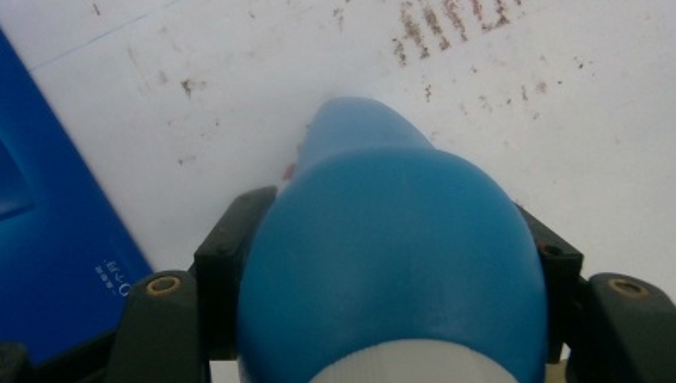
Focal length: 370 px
(1) Quick one: depth of the spot at <515, 67>? In m, please. Use a full sentence.
Solution: Along the camera's viewing axis, the spot at <515, 67> is 0.208 m out.
(2) Does the spot at <508, 41> appear closer to the camera than the spot at <601, 249> in this picture?
Solution: yep
(3) Measure how far the spot at <508, 41> and the spot at <162, 43> are from each other. In m, please. Use a full sentence.
Solution: As the crow flies, the spot at <508, 41> to the spot at <162, 43> is 0.190 m.
(4) What's the distance from my viewpoint to the spot at <567, 16>? In m, please. Use a full sentence.
Solution: Judging by eye, the spot at <567, 16> is 0.202 m from the camera.
(5) Is the spot at <5, 164> further back in the scene than the spot at <162, 43>?
Solution: nope
(6) what is distance of the spot at <356, 237> to the camera
In m, please. Use a full sentence.
Solution: Looking through the camera, the spot at <356, 237> is about 0.059 m away.
